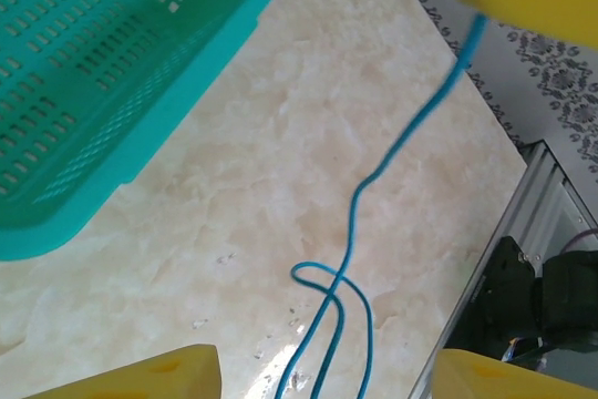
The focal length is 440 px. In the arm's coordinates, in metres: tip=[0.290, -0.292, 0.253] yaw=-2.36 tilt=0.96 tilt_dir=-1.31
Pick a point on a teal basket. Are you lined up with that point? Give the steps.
Teal basket: at (105, 37)
Going straight down, the gripper lands at: (112, 363)
Error right in the image ≈ -0.043 m
Error up in the image ≈ 0.228 m
Image right, in the arm's axes = (cos(yaw), sin(yaw)) = (cos(-2.36), sin(-2.36)) = (-0.710, -0.704)
Image up, in the arm's axes = (-sin(yaw), cos(yaw)) = (0.704, -0.710)
Move = error right × image right + error up × image up = -0.043 × (-0.710, -0.704) + 0.228 × (0.704, -0.710) = (0.191, -0.132) m
New position = tip + move = (0.290, -0.292) + (0.191, -0.132) = (0.481, -0.424) m
Distance to move = √(0.191² + (-0.132)²) = 0.232 m
Lined up (within 0.02 m)? 0.232 ≥ 0.02, so no
